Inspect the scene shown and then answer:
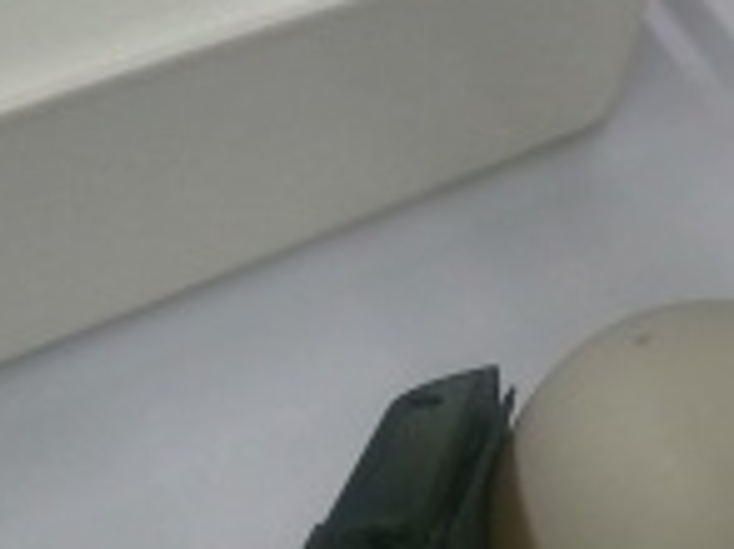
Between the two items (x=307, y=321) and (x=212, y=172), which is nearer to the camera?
(x=212, y=172)

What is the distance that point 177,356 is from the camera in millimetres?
301

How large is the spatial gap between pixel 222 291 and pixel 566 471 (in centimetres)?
23.3

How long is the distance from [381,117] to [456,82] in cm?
2.0

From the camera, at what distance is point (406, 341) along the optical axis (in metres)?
0.301

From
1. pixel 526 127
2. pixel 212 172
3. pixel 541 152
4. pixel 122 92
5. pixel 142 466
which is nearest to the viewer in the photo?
pixel 122 92

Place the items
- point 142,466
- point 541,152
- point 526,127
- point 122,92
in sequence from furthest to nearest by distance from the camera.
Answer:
point 541,152 > point 526,127 > point 142,466 > point 122,92

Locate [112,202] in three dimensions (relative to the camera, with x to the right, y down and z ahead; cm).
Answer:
(-5.4, -1.5, 25.9)

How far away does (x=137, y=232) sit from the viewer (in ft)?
0.891

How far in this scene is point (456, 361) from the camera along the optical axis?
0.297m

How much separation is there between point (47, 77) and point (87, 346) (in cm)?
9.2

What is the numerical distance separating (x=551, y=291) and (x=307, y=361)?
0.071m

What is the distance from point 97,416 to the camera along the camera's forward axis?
0.963 feet

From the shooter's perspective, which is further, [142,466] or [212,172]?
[142,466]

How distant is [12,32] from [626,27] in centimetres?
16.9

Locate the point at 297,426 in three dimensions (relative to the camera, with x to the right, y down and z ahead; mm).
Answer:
(-17, 40, 290)

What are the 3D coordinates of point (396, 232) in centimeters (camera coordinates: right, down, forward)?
(1.0, -1.2, 31.8)

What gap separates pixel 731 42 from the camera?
35.1 cm

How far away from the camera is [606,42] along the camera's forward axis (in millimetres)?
289

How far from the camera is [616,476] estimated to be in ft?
0.262

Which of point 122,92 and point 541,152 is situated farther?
point 541,152

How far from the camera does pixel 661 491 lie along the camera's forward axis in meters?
0.077
